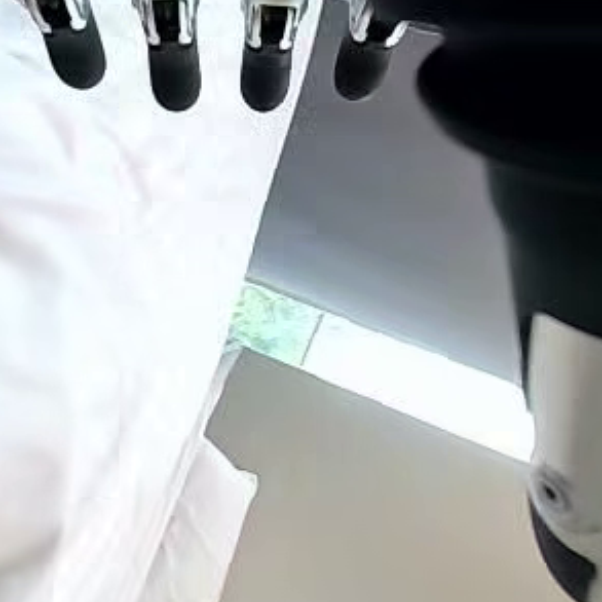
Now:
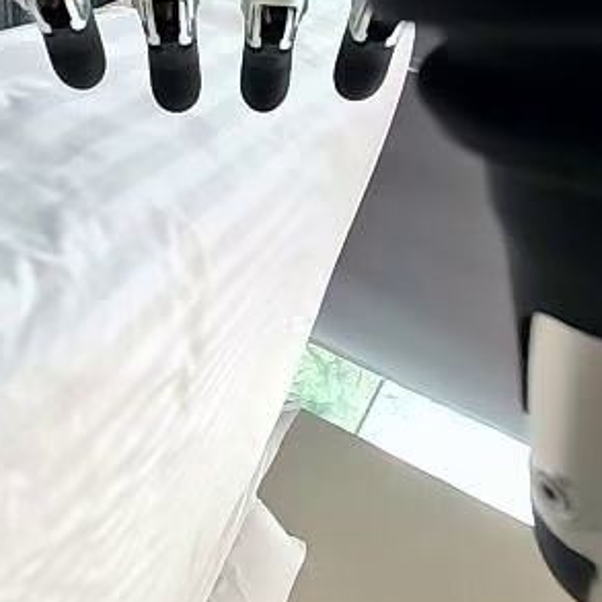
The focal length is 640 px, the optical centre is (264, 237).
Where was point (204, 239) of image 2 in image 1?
[91, 172]
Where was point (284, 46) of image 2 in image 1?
on the gripper
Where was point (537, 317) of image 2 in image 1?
on the gripper
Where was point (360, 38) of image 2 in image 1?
on the gripper
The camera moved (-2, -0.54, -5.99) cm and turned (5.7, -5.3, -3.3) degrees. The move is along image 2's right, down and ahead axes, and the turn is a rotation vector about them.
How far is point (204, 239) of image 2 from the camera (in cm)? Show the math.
In image 1: (91, 172)
Lens distortion: small
Corrected for the turn = (91, 172) rotated by (-5.7, 5.3, 3.3) degrees = (156, 229)
Parallax in x = 156 - 204 = -48 px
Pixels from centre = 156 - 264 = -108 px
Depth = (focal length · move right - pixels from centre · move ahead) / parallax = (640 · (-2) - (-108) · (-5.99)) / (-48) = (-1280 - 646.92) / (-48) = -1926.92 / (-48) = 40.1 cm
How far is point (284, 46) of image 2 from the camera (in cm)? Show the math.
In image 1: it moves with the camera, so can't triangulate
Depth ≈ 16.7 cm
